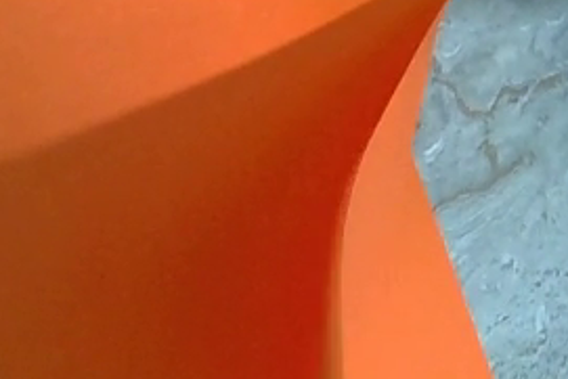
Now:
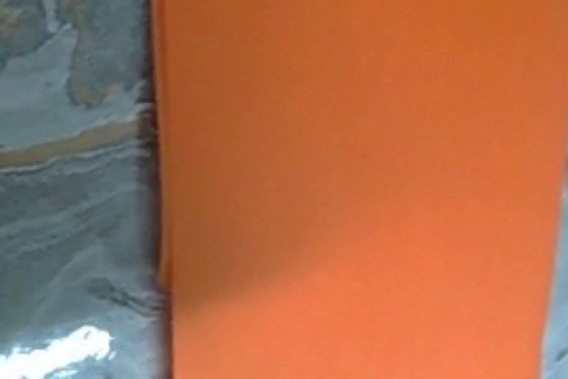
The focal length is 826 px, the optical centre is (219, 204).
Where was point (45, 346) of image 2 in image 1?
moved
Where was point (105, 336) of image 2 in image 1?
moved
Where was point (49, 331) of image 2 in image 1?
moved
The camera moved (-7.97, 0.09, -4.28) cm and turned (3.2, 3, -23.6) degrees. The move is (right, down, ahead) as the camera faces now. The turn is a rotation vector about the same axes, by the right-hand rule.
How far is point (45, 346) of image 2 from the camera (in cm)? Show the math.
Same point in image 1: it moved, so can't triangulate
Estimated depth ~ 9.7 cm
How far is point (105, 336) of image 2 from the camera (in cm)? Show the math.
Same point in image 1: it moved, so can't triangulate
Estimated depth ~ 10.3 cm
